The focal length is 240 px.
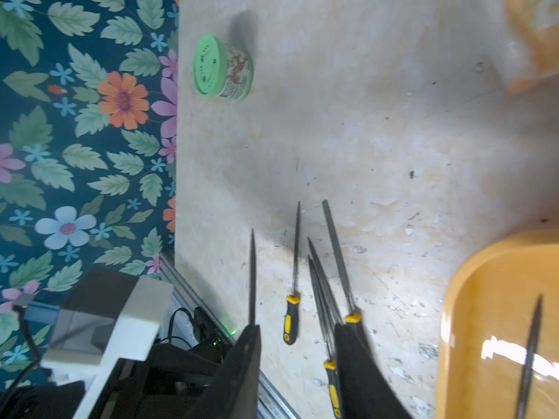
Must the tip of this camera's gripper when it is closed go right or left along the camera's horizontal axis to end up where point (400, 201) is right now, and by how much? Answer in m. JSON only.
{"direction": "right", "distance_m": 0.103}

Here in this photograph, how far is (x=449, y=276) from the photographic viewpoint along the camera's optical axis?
18.5 centimetres

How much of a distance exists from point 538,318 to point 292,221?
221 mm

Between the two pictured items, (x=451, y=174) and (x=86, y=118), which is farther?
(x=86, y=118)

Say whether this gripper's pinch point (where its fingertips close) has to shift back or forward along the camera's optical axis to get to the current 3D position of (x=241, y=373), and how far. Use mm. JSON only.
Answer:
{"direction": "back", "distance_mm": 18}

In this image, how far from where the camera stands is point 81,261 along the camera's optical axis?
0.546 meters

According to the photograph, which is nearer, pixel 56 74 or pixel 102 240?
pixel 56 74

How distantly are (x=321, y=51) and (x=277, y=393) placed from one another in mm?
435

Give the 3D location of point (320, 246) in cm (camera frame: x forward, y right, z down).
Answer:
(27.2, 4.9, 3.9)

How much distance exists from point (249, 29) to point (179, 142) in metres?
0.271

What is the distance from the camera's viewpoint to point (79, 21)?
435mm

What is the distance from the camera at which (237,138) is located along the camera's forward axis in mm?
363

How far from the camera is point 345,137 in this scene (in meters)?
0.234

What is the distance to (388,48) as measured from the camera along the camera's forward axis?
0.646ft

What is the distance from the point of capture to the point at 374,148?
0.215 metres

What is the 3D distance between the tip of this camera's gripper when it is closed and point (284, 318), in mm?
253

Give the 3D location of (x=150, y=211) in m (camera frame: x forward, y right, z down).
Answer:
(0.612, -0.327, 0.003)

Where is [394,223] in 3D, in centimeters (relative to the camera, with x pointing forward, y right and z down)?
(21.0, 10.5, 1.2)

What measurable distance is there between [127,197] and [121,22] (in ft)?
1.098

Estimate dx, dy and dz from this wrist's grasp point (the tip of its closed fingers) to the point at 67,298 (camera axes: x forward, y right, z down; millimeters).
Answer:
(24, -108, -9)

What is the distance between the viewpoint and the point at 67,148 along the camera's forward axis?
476mm

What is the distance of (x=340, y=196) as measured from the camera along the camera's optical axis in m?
0.246

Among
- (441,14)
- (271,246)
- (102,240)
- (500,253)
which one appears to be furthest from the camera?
(102,240)

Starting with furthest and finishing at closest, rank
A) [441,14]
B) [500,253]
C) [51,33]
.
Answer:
[51,33]
[441,14]
[500,253]

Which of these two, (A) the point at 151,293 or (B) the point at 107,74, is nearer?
(A) the point at 151,293

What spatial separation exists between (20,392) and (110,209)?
0.463 m

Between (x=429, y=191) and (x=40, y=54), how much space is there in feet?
2.057
